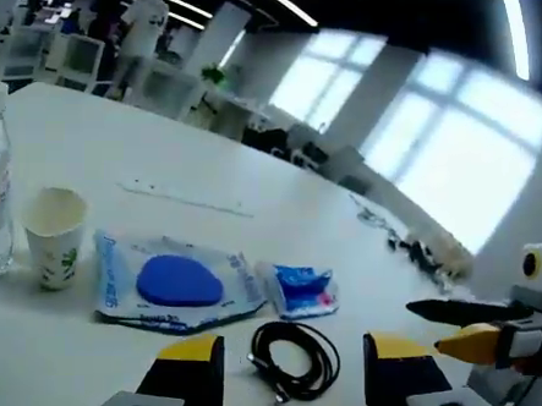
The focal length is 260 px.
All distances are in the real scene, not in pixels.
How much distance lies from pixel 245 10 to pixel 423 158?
4.863 metres

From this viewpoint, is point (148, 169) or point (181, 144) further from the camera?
point (181, 144)

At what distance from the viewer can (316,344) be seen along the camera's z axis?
30.3 cm

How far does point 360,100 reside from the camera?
117.44 inches

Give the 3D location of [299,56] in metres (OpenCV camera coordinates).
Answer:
(0.461, -2.644, 4.144)

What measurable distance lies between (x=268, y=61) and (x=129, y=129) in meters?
4.973

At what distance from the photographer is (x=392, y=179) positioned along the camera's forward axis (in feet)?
8.114

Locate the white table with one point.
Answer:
(53, 378)

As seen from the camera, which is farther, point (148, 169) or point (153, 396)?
point (148, 169)

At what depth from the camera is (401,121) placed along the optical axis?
8.205 feet

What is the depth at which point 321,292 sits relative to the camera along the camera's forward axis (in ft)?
1.379

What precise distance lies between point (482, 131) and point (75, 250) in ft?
9.072

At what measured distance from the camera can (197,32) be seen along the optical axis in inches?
178.56

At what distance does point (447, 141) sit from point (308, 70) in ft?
8.635

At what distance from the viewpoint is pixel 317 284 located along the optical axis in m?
0.408

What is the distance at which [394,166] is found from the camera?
8.151ft

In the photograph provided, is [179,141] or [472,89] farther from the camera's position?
[472,89]

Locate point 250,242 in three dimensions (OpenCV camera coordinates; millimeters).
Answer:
(-38, 72, 469)
